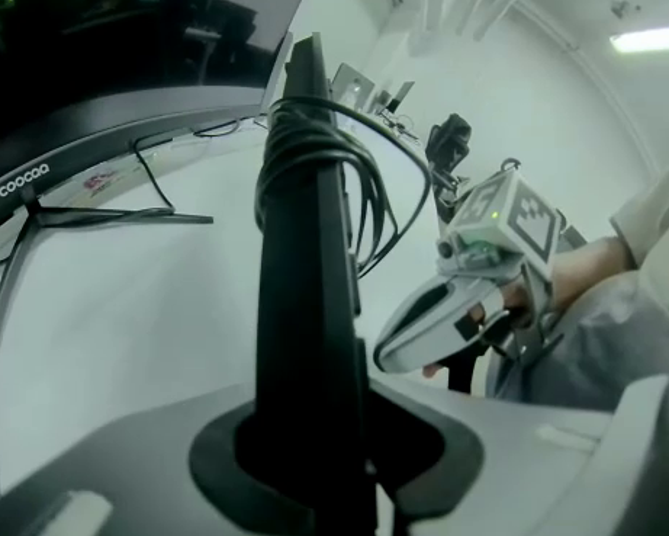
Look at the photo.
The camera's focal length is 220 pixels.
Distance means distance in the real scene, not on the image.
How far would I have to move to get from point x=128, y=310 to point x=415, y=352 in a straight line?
244 mm
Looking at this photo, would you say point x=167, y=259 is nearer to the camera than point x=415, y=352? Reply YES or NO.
NO
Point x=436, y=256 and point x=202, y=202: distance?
461 mm
